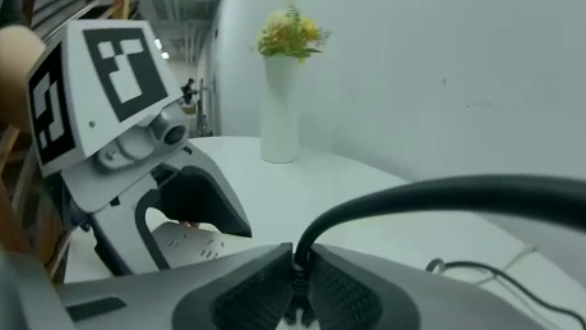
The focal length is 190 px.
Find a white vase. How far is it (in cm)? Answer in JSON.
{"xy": [278, 118], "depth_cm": 42.2}
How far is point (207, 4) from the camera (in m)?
2.64
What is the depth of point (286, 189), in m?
0.34
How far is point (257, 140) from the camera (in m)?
0.64
